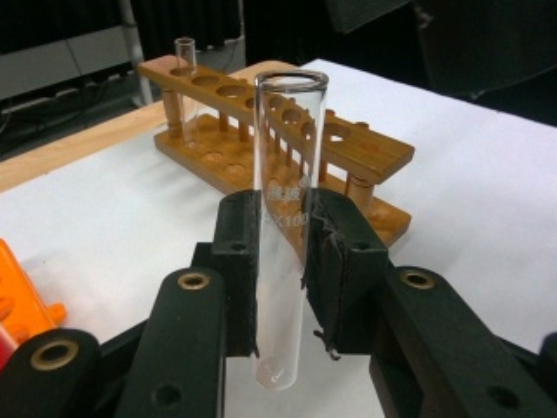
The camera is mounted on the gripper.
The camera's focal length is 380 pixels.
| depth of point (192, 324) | 58 millimetres |
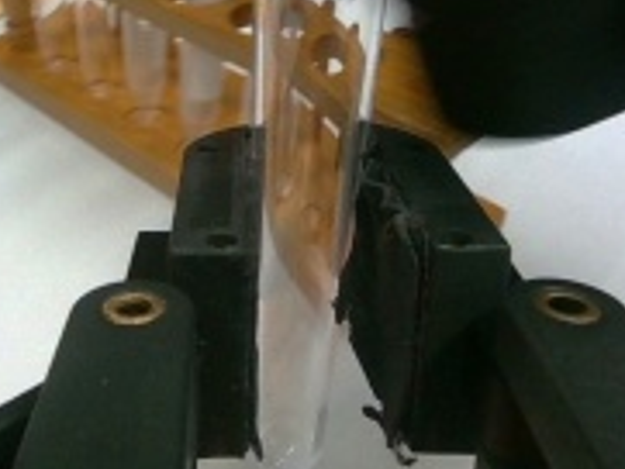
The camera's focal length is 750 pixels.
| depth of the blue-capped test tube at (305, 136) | 76 millimetres |
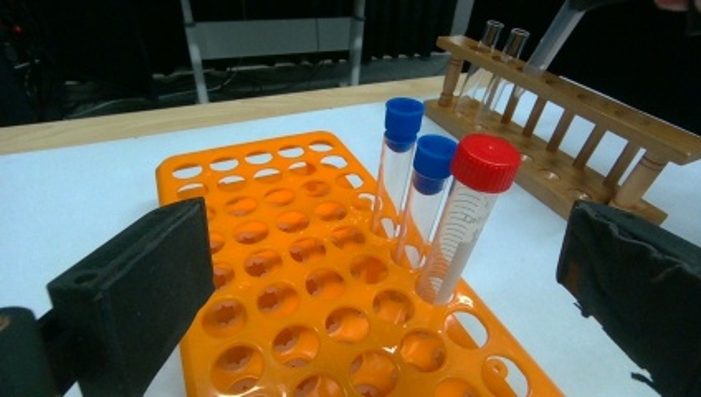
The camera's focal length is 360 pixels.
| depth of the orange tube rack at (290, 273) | 166 millimetres |
